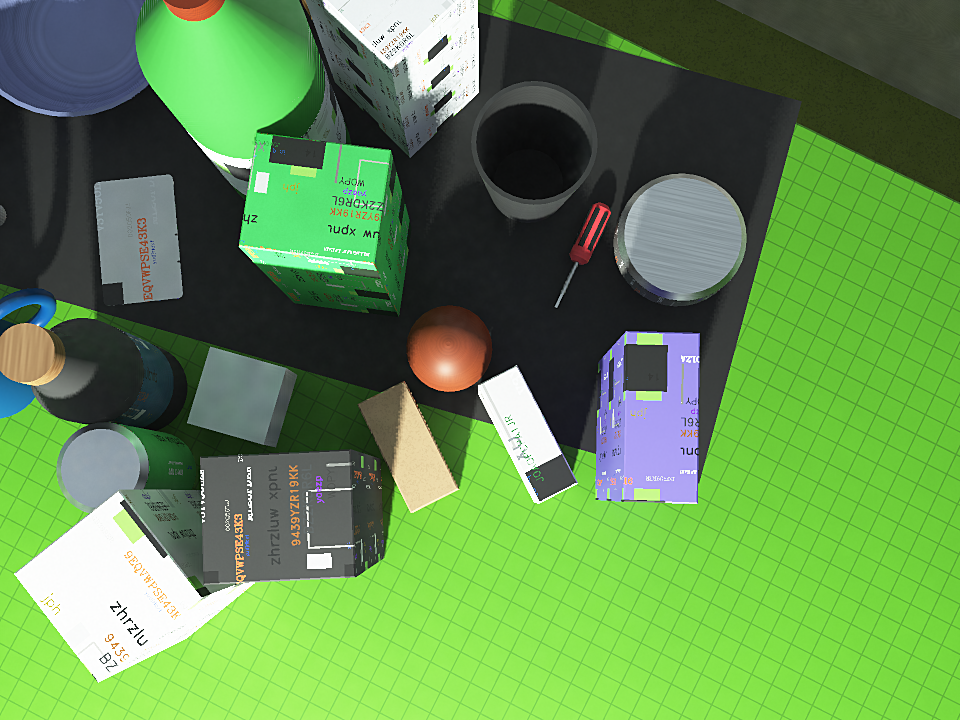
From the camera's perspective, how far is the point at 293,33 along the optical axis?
26.08 inches

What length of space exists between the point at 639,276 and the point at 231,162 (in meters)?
0.274

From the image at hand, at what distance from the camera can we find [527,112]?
0.837 m

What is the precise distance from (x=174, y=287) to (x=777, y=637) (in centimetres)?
46.7

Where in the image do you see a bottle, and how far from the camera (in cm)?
(95, 373), 71.9 cm

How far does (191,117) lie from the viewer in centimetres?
67.3

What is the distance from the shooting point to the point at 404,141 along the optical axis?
0.867 metres

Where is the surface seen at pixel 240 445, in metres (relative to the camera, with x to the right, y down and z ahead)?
(-0.161, 0.057, 0.885)

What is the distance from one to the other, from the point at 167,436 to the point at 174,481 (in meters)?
0.040

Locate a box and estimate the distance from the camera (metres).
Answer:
(408, 446), 0.846 metres

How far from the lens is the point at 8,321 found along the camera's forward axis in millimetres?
893

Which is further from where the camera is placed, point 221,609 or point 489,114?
point 221,609

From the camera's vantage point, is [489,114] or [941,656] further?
[941,656]

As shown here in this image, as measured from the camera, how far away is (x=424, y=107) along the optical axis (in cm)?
82.8

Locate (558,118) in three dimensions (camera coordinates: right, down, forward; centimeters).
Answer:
(5.0, -15.3, 83.4)

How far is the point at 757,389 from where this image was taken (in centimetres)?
88.8

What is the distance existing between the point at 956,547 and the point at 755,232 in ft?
0.818

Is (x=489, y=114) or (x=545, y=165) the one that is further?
(x=545, y=165)

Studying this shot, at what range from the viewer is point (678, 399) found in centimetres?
70.9
